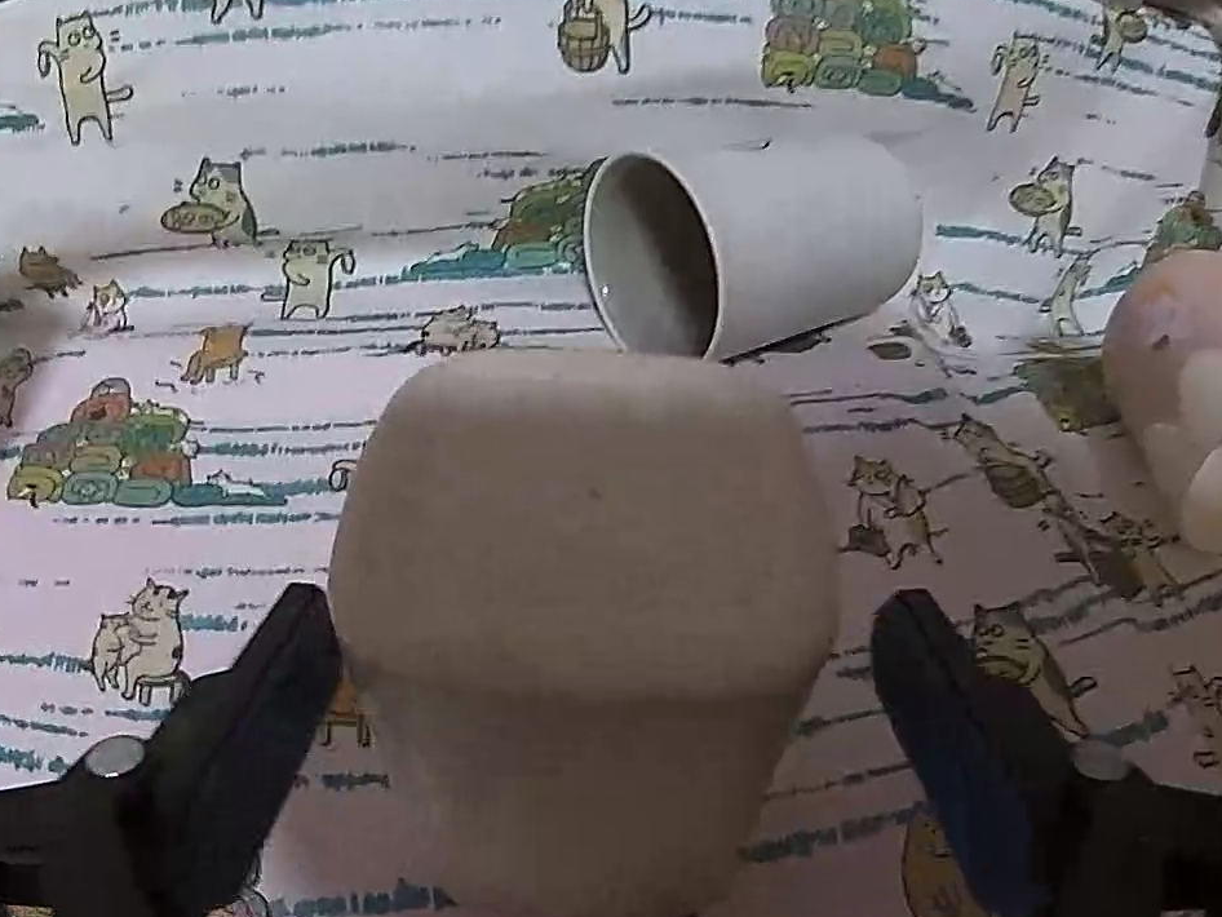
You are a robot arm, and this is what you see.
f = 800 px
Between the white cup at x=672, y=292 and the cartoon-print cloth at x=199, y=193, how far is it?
Around 19.0 cm.

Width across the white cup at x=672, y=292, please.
Something like 6.8 cm.

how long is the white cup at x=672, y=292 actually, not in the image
It measures roughly 13.2 cm.

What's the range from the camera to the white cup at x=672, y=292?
31.3 cm, roughly.

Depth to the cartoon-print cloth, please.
26.9 cm, roughly.

